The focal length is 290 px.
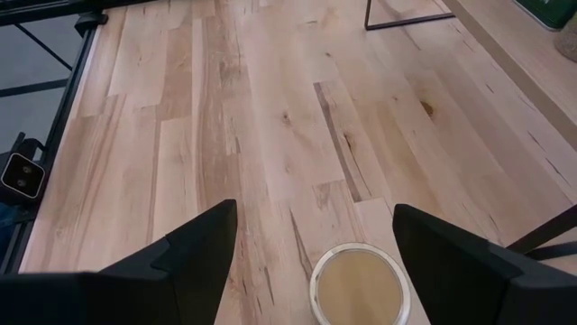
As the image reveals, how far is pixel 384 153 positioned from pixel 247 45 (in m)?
0.298

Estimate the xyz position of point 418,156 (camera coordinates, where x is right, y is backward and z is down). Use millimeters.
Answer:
(155, -347, -10)

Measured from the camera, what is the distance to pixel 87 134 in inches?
15.98

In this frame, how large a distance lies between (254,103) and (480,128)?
0.973 ft

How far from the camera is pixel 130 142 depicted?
39.2 cm

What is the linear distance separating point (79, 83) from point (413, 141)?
1.694 ft

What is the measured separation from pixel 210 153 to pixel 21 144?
22.6cm

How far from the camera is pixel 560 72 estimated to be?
0.664 ft

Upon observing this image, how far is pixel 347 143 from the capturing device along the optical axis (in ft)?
1.199

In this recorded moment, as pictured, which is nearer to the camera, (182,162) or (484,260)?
(484,260)

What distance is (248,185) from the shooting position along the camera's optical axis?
1.124 feet

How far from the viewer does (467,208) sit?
30.8cm

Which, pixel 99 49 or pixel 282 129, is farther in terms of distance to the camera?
pixel 99 49

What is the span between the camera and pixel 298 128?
0.384 m

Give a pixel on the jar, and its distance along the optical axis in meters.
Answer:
(358, 284), 0.172 meters

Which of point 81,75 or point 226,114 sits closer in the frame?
point 226,114

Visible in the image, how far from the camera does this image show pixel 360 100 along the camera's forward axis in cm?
40.3

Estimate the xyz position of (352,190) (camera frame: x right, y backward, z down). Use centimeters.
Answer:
(7.1, -32.9, 2.8)
